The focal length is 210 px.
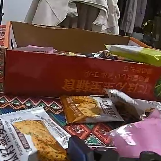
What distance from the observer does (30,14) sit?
4.067 feet

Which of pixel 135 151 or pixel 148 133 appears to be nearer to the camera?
pixel 135 151

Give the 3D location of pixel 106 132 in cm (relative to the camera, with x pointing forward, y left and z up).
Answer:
(27.1, -3.6, -6.7)

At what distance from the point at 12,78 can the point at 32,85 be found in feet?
0.103

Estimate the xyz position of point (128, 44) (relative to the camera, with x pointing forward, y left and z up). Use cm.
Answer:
(57.3, -13.4, 9.8)

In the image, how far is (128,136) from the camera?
22.9 centimetres

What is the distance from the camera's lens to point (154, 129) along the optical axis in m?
0.239

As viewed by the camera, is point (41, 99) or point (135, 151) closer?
point (135, 151)

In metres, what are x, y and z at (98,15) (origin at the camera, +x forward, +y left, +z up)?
(1.290, -0.125, 0.403)

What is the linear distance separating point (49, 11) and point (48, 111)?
3.375ft

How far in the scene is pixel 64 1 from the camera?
122.3cm

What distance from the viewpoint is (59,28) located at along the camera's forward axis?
503 mm

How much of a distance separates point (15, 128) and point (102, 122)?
180mm

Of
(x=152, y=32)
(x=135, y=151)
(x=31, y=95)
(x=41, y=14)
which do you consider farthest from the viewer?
(x=152, y=32)

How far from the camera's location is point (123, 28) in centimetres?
342.0

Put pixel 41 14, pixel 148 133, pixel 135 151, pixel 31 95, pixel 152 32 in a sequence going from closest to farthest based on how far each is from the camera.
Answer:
1. pixel 135 151
2. pixel 148 133
3. pixel 31 95
4. pixel 41 14
5. pixel 152 32

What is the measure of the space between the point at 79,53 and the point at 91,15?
2.731 ft

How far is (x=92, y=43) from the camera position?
21.31 inches

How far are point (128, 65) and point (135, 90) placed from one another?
5.4cm

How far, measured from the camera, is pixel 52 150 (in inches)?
4.87

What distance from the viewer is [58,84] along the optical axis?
0.312m

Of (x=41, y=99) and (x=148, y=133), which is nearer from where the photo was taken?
(x=148, y=133)

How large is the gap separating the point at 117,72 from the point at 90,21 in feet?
3.432
